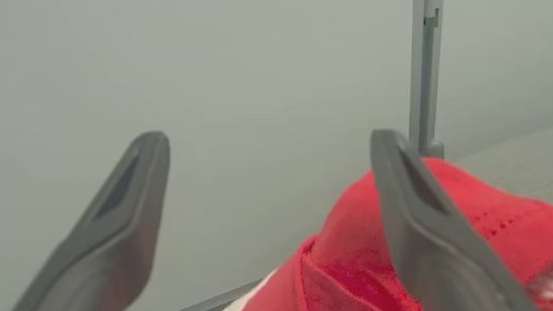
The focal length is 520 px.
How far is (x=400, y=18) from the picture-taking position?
0.882 meters

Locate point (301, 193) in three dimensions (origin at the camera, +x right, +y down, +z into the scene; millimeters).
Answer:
(45, 67, 913)

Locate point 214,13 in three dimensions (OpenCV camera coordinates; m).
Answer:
(-0.086, -0.202, 0.716)

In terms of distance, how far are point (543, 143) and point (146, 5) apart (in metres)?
0.568

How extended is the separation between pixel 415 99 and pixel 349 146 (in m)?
0.165

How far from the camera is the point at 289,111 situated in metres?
0.838

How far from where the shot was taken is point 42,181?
68.5cm

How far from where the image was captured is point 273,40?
30.64 inches

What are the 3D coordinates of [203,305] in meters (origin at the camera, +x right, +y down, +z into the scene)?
(-0.121, 0.251, 0.887)

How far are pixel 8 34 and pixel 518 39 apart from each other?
3.085 ft

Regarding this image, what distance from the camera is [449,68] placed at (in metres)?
0.982

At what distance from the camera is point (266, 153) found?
0.846m

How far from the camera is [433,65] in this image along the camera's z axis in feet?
3.152

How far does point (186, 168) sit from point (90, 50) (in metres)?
0.226

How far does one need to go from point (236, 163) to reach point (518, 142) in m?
0.425

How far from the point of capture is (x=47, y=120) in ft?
2.166

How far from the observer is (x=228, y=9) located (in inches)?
28.50
